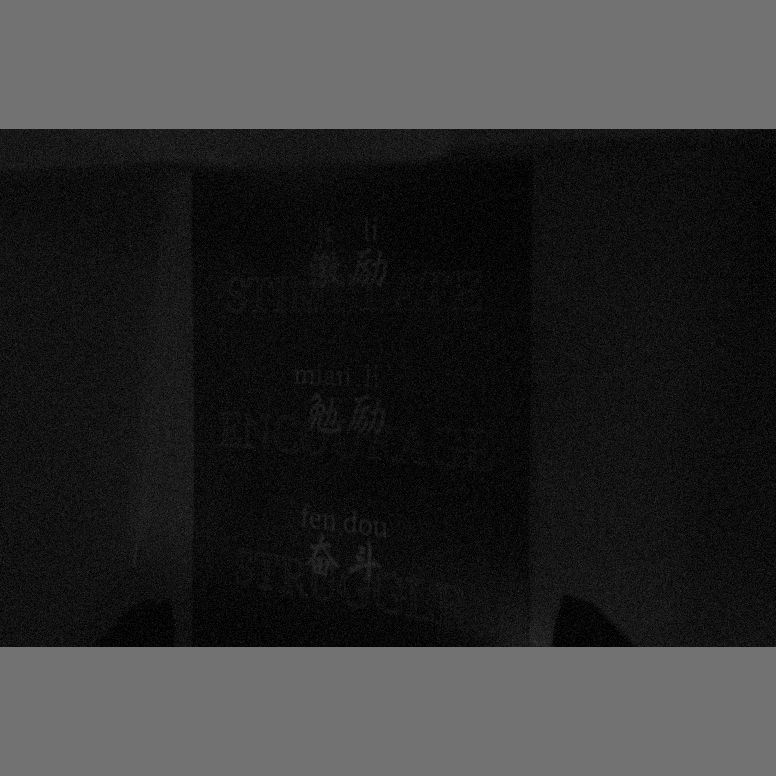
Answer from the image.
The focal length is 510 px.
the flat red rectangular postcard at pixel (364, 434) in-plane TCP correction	0.1cm to the left / 0.4cm up.
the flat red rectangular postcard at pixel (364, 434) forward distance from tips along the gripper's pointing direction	5.1cm.
